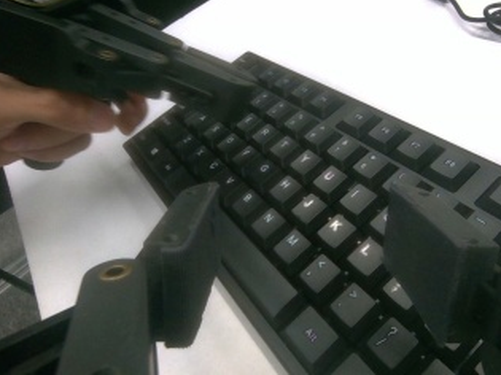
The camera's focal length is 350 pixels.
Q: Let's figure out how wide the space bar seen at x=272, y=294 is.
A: Approximately 17mm.
